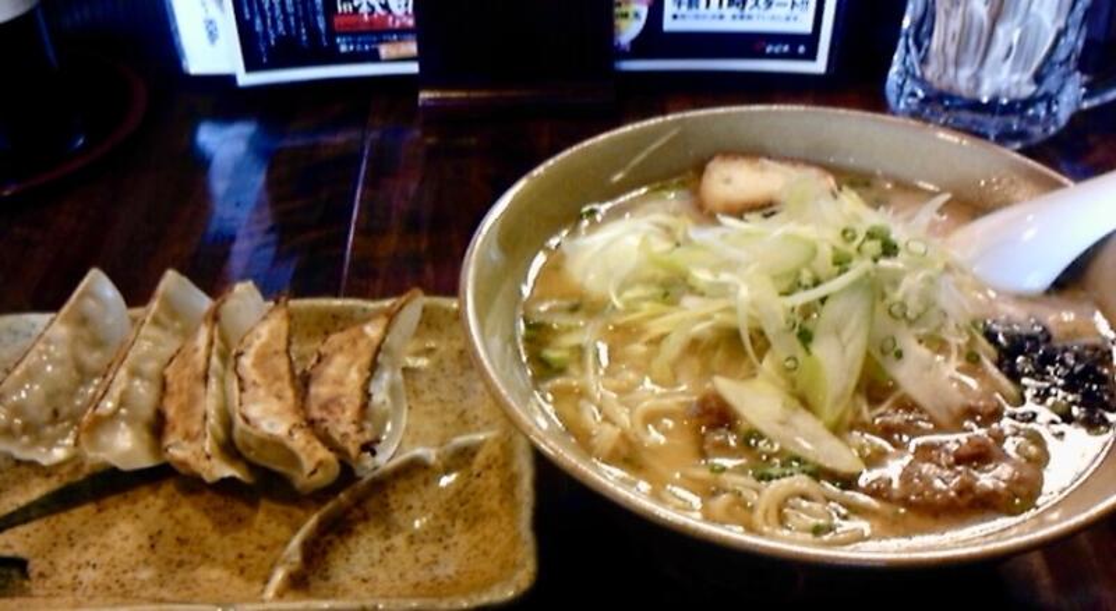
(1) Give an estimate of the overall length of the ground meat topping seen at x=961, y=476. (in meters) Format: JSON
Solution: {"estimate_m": 0.056}
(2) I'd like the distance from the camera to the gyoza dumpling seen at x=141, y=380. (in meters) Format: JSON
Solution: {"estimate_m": 0.622}
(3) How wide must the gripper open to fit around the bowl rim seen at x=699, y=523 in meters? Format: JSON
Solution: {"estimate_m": 0.183}
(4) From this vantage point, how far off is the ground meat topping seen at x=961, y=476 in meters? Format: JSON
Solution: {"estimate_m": 0.530}
